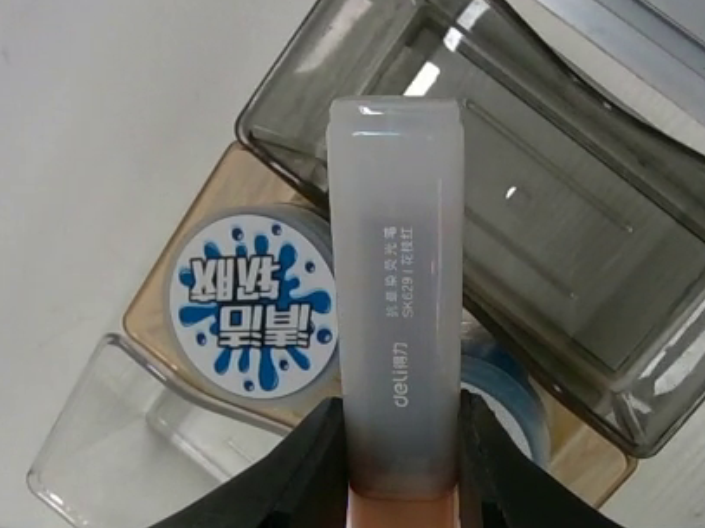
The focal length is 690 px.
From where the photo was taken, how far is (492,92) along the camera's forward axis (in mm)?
257

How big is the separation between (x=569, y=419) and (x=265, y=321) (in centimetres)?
9.8

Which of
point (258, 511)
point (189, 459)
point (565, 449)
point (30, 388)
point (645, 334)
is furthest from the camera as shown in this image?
point (30, 388)

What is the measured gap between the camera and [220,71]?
0.293 metres

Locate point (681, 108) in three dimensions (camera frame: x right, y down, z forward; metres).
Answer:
(0.120, -0.057, 0.243)

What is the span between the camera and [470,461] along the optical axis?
3.98 inches

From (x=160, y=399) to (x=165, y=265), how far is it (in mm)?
111

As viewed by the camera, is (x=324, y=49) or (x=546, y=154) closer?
(x=324, y=49)

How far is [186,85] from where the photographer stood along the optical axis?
29.8cm

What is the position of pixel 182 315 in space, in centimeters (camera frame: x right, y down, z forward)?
(-5.4, 1.7, 22.5)

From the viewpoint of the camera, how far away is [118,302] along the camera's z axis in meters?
0.317

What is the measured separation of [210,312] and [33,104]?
159mm

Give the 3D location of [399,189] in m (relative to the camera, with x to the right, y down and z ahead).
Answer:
(0.008, -0.012, 0.116)

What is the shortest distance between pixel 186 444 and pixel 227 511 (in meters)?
0.243

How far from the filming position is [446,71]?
0.262 metres

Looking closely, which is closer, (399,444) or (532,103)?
(399,444)

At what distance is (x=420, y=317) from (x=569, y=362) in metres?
0.148

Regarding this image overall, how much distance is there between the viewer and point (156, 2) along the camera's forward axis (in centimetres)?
29.8

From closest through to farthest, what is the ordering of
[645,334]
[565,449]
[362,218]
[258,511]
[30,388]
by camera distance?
1. [258,511]
2. [362,218]
3. [565,449]
4. [645,334]
5. [30,388]

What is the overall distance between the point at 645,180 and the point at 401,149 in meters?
0.164

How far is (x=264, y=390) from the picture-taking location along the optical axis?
0.716 feet

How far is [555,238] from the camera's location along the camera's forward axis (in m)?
0.254

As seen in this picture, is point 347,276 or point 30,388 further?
point 30,388
